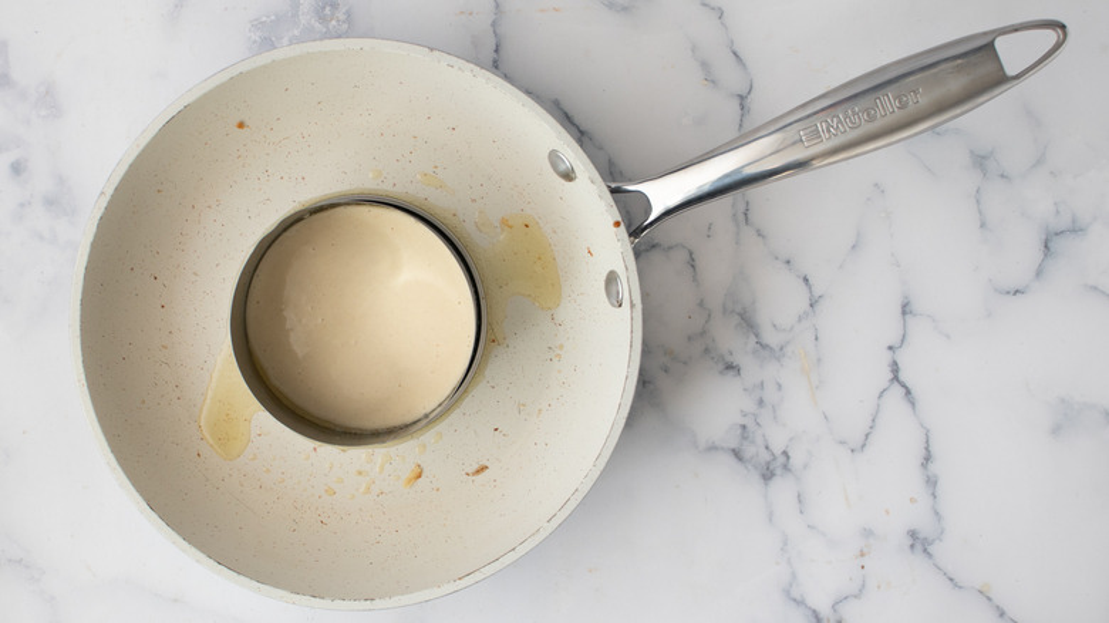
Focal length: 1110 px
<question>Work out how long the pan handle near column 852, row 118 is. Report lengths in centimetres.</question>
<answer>About 16.3 centimetres, I think.</answer>
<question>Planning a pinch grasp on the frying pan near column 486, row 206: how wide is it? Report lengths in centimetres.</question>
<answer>Around 21.2 centimetres, I'd say.</answer>
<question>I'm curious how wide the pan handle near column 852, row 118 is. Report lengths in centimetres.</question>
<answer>Around 2.4 centimetres across.</answer>
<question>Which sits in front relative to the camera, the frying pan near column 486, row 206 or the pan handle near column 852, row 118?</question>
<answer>Going with the pan handle.</answer>
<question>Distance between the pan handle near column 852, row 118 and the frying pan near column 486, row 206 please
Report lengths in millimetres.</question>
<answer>Around 143 millimetres.</answer>
